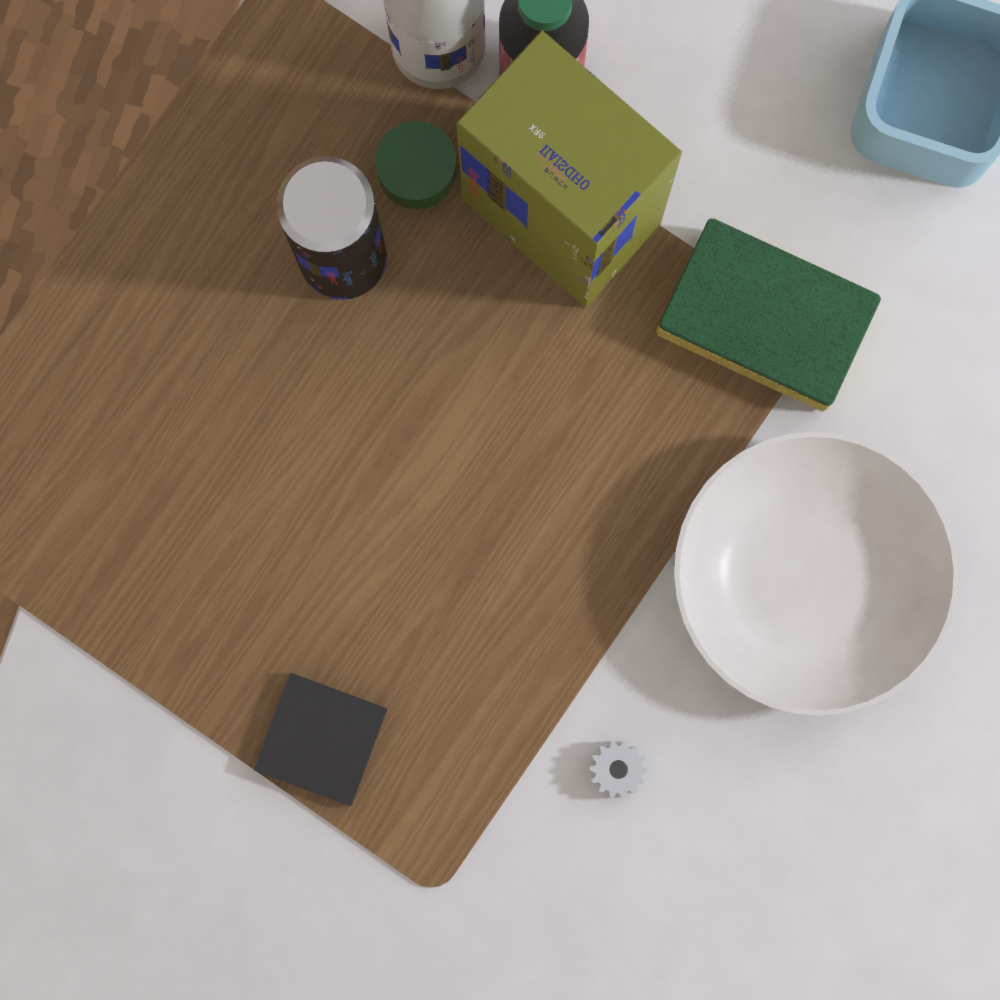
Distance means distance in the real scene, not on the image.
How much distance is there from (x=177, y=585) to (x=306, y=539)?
0.081 m

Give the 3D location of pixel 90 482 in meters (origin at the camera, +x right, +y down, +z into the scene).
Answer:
(-0.244, -0.010, 1.274)

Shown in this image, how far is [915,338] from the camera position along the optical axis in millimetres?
1285

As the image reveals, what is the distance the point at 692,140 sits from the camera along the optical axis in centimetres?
130.0

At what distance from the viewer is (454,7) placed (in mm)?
1189

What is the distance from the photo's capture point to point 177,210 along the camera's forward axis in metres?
1.293

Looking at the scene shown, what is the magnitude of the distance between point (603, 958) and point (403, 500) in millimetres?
293

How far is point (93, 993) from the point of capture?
124.3cm

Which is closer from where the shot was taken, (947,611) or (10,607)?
(947,611)

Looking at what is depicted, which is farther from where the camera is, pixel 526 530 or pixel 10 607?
pixel 10 607

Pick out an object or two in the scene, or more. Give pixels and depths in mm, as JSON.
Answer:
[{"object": "bowl", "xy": [816, 573], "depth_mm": 1265}, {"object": "cylinder", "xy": [416, 164], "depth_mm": 1273}]

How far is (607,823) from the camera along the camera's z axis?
1253 millimetres

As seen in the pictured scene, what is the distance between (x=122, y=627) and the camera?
1264 mm

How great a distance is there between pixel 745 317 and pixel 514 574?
8.02 inches

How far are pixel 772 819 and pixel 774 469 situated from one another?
20.5 cm

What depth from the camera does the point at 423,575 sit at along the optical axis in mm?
1267

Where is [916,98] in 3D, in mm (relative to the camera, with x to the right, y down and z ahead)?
(253, -244, 1299)
